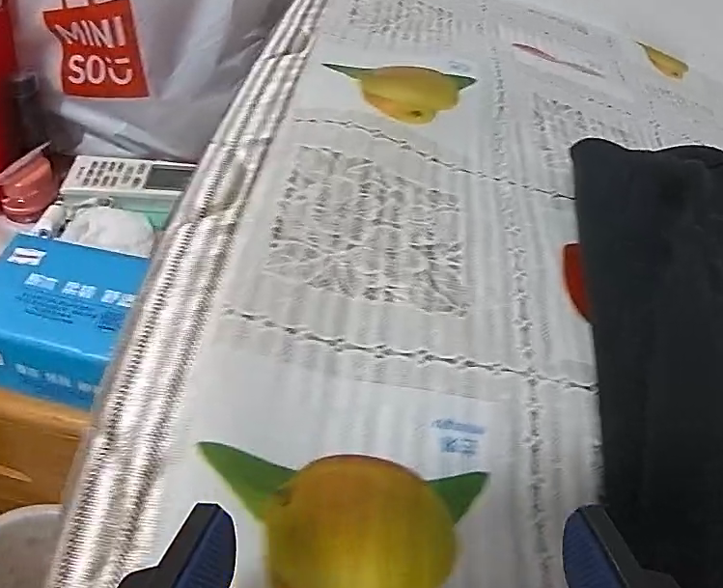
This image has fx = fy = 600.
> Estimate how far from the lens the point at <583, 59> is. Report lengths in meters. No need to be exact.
Around 0.42 meters.
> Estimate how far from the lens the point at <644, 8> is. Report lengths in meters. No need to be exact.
Around 0.46 meters.
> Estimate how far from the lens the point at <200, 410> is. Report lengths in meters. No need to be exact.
Around 0.17 meters.
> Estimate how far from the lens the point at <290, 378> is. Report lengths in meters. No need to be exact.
Around 0.18 meters.
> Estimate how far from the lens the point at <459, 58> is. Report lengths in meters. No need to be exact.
Around 0.36 meters.
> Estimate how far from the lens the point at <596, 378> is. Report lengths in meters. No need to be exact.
Around 0.20 meters.
